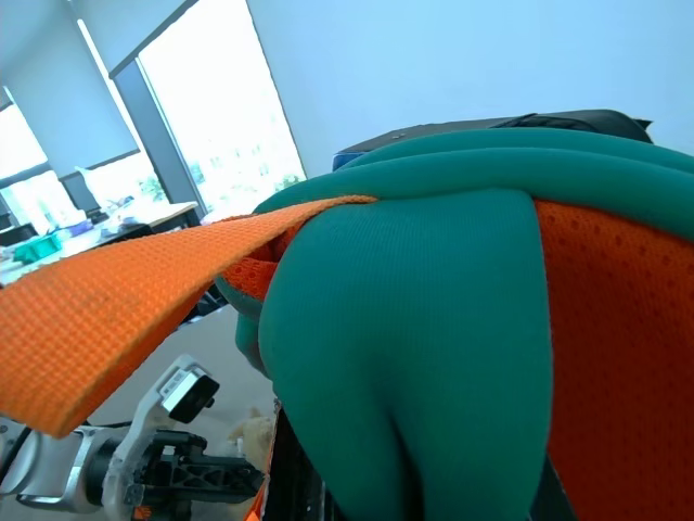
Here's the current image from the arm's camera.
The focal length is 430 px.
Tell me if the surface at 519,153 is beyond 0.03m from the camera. Yep.
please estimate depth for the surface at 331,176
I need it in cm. About 8cm.
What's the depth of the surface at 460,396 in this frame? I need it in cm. About 5cm.
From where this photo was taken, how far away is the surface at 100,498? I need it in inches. About 12in.
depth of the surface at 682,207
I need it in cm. About 6cm.
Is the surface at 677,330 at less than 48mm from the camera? Nope.
